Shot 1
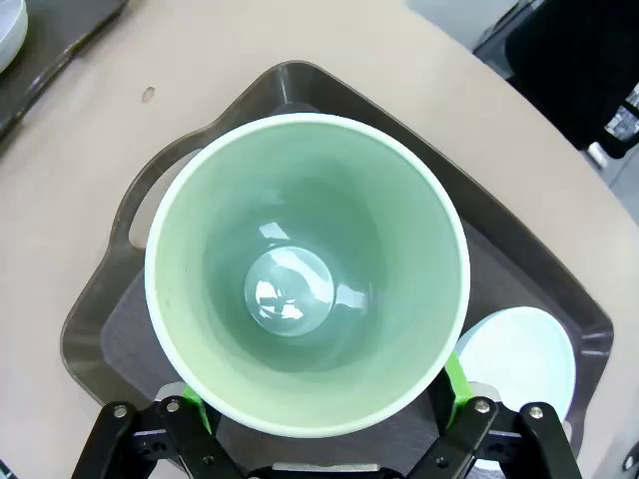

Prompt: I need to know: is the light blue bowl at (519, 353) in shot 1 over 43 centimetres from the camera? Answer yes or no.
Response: no

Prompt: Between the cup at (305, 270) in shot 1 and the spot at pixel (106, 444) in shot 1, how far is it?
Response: approximately 14.4 centimetres

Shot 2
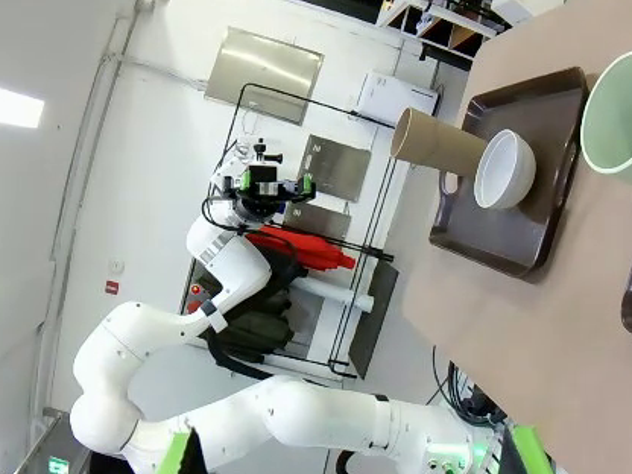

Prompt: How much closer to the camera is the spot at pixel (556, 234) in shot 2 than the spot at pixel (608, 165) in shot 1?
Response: 75.8 centimetres

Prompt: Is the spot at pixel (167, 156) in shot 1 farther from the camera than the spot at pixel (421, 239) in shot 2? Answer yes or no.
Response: no

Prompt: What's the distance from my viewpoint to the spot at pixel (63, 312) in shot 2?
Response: approximately 411.3 centimetres

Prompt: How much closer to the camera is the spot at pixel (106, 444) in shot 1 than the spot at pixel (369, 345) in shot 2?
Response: 417.9 centimetres

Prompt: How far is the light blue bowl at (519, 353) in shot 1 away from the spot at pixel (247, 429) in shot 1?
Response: approximately 19.5 centimetres

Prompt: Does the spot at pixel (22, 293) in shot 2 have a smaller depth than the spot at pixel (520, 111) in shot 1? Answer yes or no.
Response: no

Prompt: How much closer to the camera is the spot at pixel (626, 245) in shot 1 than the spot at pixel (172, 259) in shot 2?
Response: 389.3 centimetres

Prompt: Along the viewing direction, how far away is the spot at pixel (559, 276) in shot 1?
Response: approximately 26.3 centimetres

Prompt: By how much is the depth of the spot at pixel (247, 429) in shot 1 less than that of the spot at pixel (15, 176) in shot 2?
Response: 273.0 centimetres

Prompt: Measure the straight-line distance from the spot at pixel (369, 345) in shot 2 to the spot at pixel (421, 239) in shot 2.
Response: approximately 99.3 centimetres

